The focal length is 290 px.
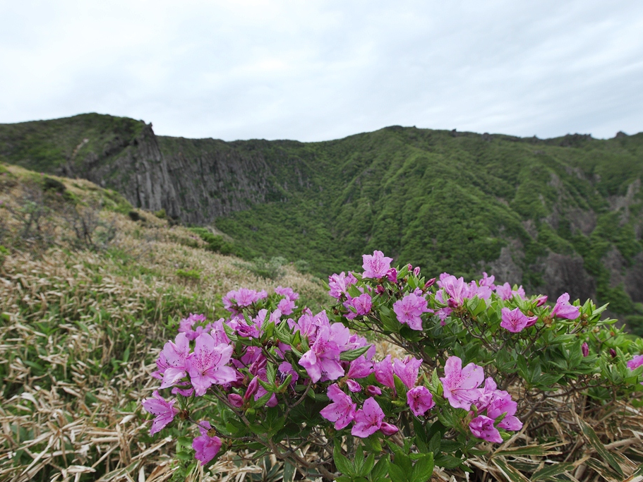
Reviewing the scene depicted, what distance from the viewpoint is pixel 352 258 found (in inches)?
2466

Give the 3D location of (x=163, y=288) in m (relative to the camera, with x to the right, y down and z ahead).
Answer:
(-2.48, 0.75, 4.59)

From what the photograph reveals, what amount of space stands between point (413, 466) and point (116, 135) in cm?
8117

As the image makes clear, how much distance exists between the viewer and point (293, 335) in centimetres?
113

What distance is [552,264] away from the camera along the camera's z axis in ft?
192

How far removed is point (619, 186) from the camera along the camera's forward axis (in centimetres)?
7728

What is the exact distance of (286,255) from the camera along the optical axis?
63150mm

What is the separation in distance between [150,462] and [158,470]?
0.25 metres

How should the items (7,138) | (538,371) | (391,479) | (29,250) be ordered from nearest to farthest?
(391,479), (538,371), (29,250), (7,138)

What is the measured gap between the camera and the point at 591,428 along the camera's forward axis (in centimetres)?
172

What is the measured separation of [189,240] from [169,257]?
213 inches

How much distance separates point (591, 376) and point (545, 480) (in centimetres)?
65

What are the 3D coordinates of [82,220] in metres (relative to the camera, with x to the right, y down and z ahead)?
(-4.99, -0.42, 6.14)

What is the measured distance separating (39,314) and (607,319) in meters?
5.66

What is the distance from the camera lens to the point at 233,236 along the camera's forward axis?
236 ft

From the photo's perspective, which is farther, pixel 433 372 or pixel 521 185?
pixel 521 185

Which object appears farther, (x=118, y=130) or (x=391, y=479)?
(x=118, y=130)

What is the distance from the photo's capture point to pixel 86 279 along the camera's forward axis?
4431 millimetres

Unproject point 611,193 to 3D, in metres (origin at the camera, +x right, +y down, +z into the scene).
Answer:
(79.19, -13.02, 78.29)

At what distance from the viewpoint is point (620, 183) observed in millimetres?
77837

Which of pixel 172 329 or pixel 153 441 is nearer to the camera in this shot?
pixel 153 441

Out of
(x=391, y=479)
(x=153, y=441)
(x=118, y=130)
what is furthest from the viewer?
(x=118, y=130)

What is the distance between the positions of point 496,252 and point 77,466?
64.6 metres
